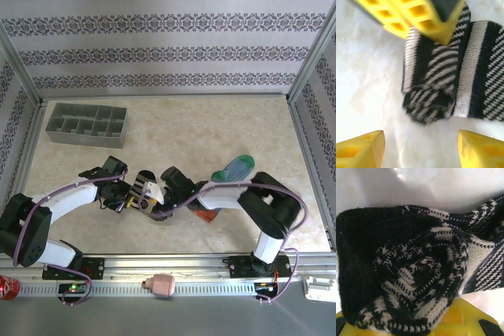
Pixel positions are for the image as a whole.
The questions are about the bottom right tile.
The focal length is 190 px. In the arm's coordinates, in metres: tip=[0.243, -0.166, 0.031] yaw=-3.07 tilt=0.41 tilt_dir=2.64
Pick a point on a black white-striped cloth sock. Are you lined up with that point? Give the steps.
Black white-striped cloth sock: at (419, 270)
Going straight down, the gripper lands at: (399, 265)
Offset right in the image ≈ 0.003 m
Offset up in the image ≈ 0.023 m (as if seen from straight overhead; perspective puts the point's pixel below the landing spot)
Image right, in the arm's axes = (cos(yaw), sin(yaw)) = (cos(-3.07), sin(-3.07)) = (-0.997, -0.072)
Image up, in the arm's axes = (-sin(yaw), cos(yaw)) = (0.072, -0.997)
Move = offset right * image right + offset up * image up = 0.003 * (-0.997, -0.072) + 0.023 * (0.072, -0.997) = (-0.001, -0.023) m
Target = tip + move = (0.243, -0.166) + (-0.001, -0.023) = (0.242, -0.189) m
Distance to move = sqrt((-0.001)^2 + (-0.023)^2) = 0.023 m
Lined up (within 0.02 m)? 0.023 >= 0.02, so no
